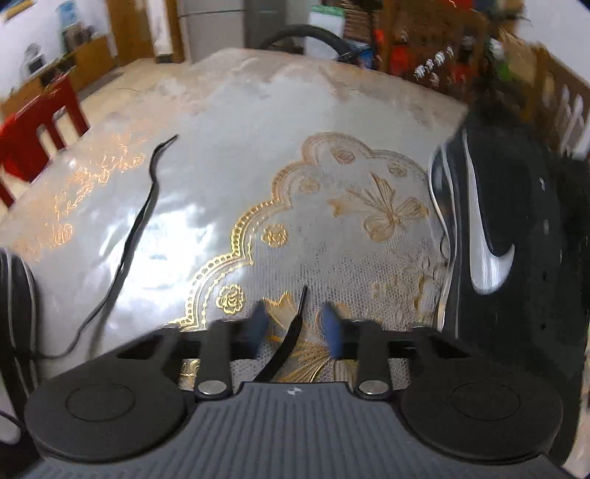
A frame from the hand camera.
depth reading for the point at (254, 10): 128 centimetres
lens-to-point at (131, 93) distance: 201 centimetres
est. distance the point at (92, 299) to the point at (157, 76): 295 centimetres
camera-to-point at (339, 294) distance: 16 centimetres
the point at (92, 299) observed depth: 15 centimetres
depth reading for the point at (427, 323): 15 centimetres
